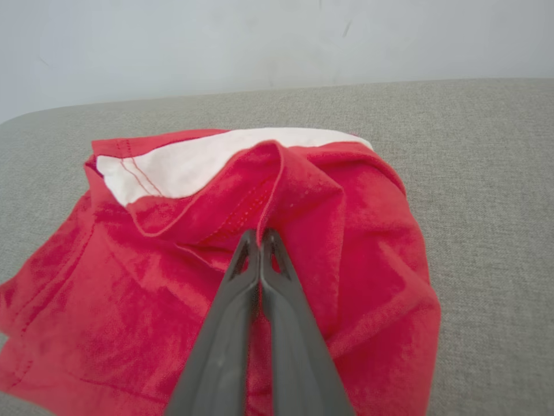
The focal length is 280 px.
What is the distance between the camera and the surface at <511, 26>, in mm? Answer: 350
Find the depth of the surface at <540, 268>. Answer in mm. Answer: 131
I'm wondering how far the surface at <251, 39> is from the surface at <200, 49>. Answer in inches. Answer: 3.5
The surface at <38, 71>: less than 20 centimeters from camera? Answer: Nope
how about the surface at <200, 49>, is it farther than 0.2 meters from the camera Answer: Yep
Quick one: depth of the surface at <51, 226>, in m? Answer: 0.213
